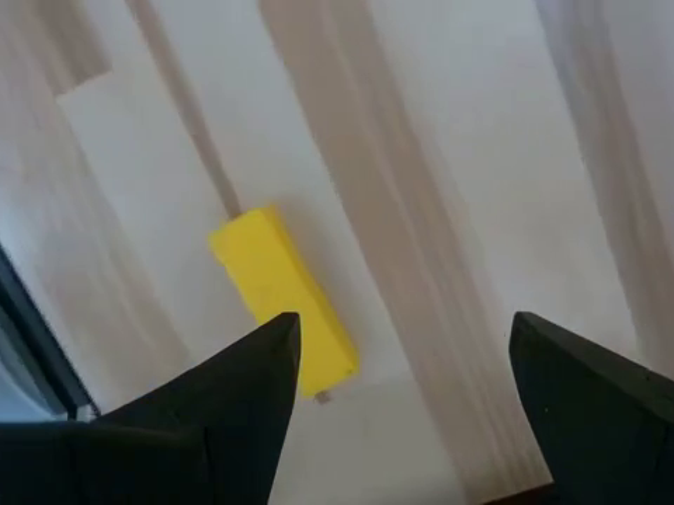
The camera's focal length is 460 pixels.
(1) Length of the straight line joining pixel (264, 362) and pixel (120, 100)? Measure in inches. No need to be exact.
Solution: 5
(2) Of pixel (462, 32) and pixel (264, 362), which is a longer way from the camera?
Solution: pixel (462, 32)
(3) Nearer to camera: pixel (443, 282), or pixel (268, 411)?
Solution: pixel (268, 411)
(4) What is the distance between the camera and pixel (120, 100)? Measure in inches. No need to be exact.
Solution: 7
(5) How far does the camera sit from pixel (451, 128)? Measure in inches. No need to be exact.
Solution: 6
